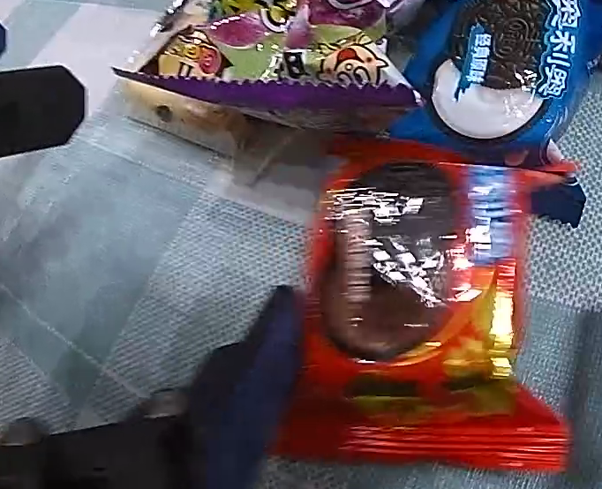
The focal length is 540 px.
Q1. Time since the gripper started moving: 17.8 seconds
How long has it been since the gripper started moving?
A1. 17.8 seconds

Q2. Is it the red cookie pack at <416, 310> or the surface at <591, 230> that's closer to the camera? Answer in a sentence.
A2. I'd say the red cookie pack at <416, 310>.

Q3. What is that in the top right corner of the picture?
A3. A blue pack of sandwich cookies

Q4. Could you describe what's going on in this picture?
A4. Several wrapped snacks lie on a checked cloth in pale green and white, with a shiny red packet closest to the camera. Behind it are a blue cookie pack and a colorful packet with a purple edge. Dark gripper fingers reach in from the left side.

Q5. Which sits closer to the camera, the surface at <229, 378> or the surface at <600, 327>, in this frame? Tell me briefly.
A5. The surface at <229, 378>, I think.

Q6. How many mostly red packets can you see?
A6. There is one mostly red packet.

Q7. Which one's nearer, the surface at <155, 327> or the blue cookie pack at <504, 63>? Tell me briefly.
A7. The blue cookie pack at <504, 63>, I think.

